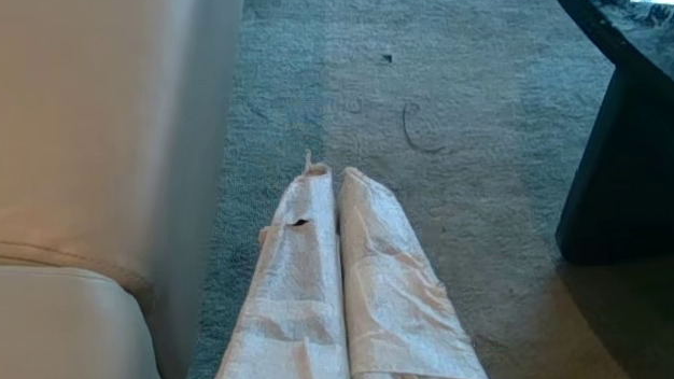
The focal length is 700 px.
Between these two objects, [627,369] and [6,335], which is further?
[627,369]

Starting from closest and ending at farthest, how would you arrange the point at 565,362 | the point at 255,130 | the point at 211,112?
the point at 211,112, the point at 565,362, the point at 255,130

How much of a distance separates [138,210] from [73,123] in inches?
2.74

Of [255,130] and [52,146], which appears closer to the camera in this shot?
[52,146]

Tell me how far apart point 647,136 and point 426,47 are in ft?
1.631

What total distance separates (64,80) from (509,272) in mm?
613

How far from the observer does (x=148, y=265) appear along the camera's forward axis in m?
0.377

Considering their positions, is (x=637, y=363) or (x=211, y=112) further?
(x=637, y=363)

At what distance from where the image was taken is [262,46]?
43.20 inches

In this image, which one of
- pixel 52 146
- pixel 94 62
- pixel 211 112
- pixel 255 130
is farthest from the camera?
pixel 255 130

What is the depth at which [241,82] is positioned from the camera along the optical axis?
104.0cm

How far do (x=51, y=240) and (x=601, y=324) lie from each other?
0.678 metres

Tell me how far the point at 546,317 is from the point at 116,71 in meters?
0.601

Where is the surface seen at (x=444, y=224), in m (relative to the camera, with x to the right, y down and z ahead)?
(0.134, 0.047, 0.911)

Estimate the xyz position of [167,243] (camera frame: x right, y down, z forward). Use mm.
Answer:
(-101, 33, 403)

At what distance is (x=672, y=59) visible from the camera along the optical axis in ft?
1.521

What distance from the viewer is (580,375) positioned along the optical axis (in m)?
0.796

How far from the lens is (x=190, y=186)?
0.460 metres

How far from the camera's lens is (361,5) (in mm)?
1176

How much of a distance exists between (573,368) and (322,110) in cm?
48.0

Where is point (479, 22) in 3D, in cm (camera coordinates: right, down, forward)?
(22.6, -26.9, 117.2)

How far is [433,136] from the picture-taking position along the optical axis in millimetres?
1007

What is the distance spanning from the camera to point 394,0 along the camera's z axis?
3.917 feet
